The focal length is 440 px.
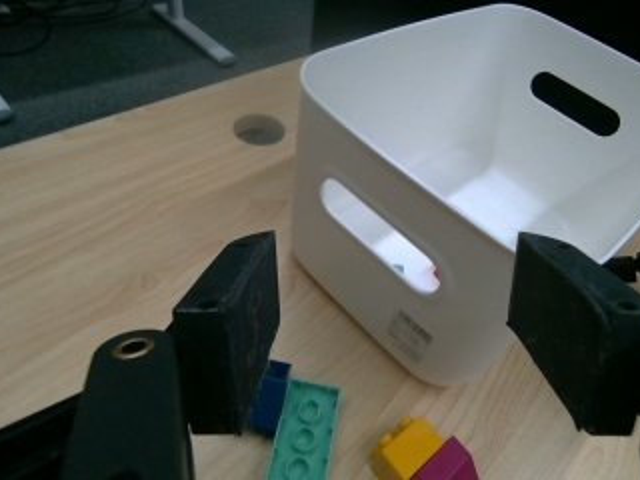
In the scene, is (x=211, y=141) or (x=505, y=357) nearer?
(x=505, y=357)

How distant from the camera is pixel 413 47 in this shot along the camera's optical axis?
0.966 feet

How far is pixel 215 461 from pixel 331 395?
72 millimetres

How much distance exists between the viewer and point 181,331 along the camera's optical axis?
0.238 feet

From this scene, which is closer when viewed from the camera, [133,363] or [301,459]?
[133,363]

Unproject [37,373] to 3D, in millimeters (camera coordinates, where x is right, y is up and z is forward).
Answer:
(-160, -76, 258)

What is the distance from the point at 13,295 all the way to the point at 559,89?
0.87m

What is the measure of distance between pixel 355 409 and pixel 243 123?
29.0cm

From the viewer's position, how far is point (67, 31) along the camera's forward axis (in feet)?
5.48

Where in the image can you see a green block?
(305,431)

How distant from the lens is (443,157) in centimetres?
42.4

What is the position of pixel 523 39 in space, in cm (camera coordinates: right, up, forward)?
(17.2, 17.0, 35.2)

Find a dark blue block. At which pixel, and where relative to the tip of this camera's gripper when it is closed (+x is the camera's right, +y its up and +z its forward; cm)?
[271, 397], offset (-4.5, -7.8, 12.8)

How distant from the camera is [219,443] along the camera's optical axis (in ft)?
0.81

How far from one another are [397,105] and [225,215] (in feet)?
0.52

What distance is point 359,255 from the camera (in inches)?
9.71

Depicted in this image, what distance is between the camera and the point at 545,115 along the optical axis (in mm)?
368

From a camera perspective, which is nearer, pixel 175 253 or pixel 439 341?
pixel 439 341

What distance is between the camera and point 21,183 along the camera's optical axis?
0.34 metres
